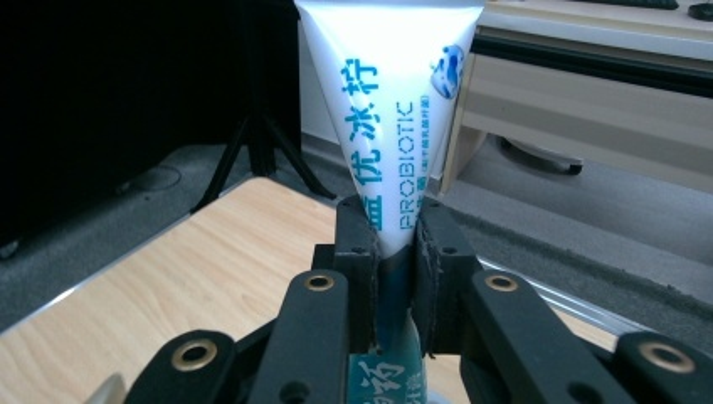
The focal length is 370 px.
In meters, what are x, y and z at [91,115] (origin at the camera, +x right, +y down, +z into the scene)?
(-0.891, -0.291, 1.223)

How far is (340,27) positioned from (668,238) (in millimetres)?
1768

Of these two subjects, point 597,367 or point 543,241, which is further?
point 543,241

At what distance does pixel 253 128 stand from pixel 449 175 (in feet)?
2.75

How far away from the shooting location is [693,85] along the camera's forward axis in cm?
73.4

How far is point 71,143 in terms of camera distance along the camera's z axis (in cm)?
121.6

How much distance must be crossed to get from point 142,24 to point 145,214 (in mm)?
699

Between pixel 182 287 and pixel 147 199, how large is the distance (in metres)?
1.30

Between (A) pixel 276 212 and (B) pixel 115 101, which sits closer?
(A) pixel 276 212

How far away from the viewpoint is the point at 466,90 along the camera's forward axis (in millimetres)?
1304

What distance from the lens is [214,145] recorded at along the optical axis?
1.87 meters

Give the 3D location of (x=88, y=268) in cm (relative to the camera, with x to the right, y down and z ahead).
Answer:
(-91.3, 22.8, 123.7)

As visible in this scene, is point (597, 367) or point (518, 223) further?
point (518, 223)

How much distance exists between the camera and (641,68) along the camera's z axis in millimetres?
774

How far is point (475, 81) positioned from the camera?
127.3 cm

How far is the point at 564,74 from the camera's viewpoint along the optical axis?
1.12 meters

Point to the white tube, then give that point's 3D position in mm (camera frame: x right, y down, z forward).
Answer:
(390, 108), at (7, -19, 76)

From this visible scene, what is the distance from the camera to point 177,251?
46.0 cm
